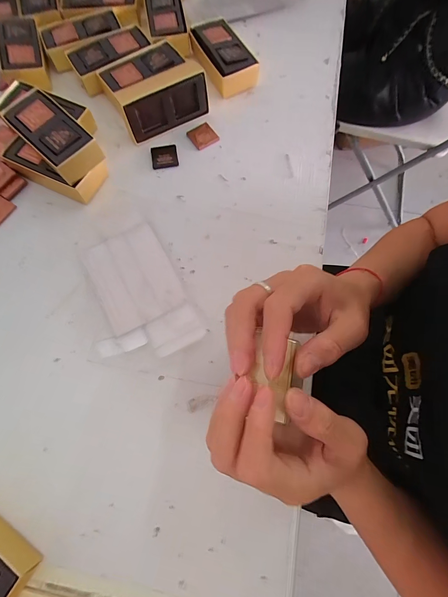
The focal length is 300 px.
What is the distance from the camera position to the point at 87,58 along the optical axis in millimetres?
412

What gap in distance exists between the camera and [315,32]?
1.556ft

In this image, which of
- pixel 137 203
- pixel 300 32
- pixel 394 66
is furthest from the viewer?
pixel 394 66

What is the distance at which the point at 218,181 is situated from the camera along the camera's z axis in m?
0.39

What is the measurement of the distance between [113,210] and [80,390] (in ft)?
0.69

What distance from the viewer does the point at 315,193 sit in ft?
1.23

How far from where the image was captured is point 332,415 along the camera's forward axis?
0.560ft

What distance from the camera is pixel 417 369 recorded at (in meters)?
0.27

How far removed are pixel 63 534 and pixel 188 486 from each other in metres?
0.12

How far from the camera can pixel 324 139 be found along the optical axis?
406mm

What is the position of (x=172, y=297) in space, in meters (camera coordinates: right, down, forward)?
(-0.058, -0.001, 0.332)

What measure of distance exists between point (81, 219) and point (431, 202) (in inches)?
56.96

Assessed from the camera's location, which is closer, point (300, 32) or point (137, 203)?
point (137, 203)

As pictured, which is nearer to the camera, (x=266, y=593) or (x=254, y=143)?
(x=266, y=593)

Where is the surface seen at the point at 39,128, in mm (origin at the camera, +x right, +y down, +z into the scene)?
(-209, -193, 337)

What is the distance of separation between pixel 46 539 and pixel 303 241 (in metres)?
0.39

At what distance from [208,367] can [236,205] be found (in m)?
0.20

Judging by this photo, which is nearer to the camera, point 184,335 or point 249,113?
point 184,335

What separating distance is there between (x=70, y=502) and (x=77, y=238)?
0.902 feet

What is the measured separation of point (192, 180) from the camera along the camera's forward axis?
0.38 meters

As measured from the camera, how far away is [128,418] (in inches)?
11.73

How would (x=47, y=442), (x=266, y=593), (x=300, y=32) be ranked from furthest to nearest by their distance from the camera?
(x=300, y=32), (x=47, y=442), (x=266, y=593)

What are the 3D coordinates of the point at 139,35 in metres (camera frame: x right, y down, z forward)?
(-0.124, -0.385, 0.434)
